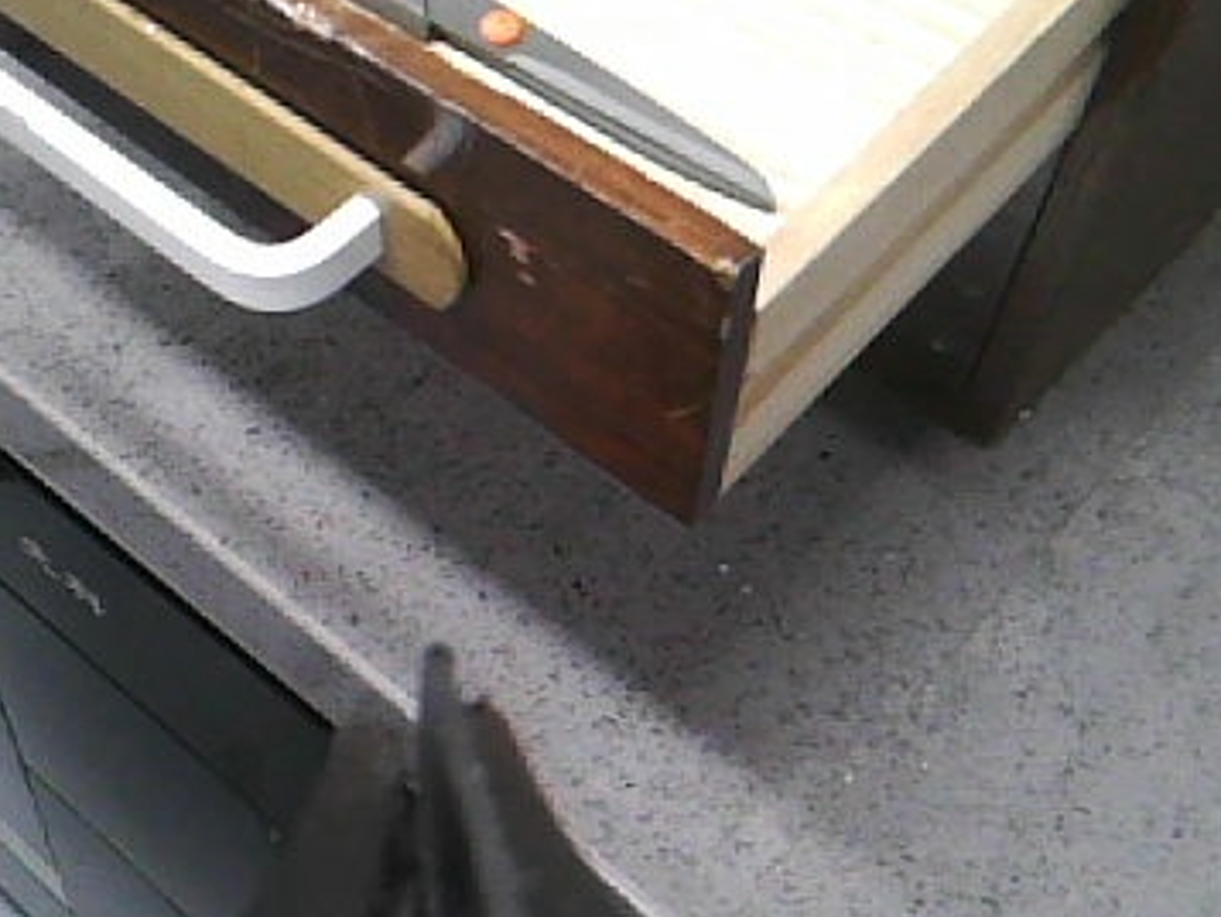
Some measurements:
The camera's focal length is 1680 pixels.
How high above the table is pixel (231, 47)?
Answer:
Its height is 6.5in.
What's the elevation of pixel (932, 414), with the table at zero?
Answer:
It's 0.0in up.
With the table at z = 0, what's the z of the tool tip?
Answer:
The drop is 10.7in.
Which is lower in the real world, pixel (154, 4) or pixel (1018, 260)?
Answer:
Pixel (1018, 260) is lower.
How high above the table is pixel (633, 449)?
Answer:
It's 4.8in up.
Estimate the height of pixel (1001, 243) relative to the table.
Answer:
Its height is 2.9in.
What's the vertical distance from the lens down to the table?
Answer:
It's 15.0in up.
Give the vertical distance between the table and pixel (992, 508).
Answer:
It's 0.0in up.
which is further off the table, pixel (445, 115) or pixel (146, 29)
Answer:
Pixel (445, 115) is higher.
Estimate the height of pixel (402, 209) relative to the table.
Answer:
Its height is 6.0in.
